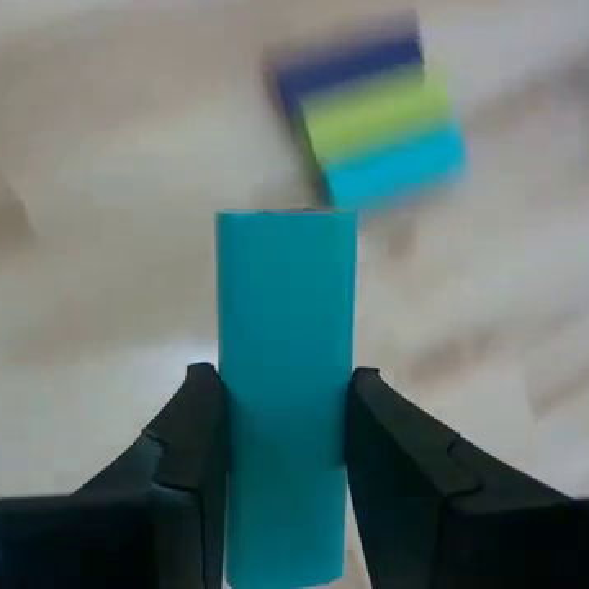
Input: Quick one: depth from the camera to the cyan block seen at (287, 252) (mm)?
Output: In this image, the depth of the cyan block seen at (287, 252) is roughly 89 mm.
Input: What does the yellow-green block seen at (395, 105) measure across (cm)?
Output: The breadth of the yellow-green block seen at (395, 105) is about 3.0 cm.
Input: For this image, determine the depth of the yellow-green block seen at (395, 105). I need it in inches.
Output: From the lens, the yellow-green block seen at (395, 105) is about 9.9 in away.
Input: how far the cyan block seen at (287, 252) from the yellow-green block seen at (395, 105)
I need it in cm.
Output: As the crow flies, the cyan block seen at (287, 252) to the yellow-green block seen at (395, 105) is 19.5 cm.
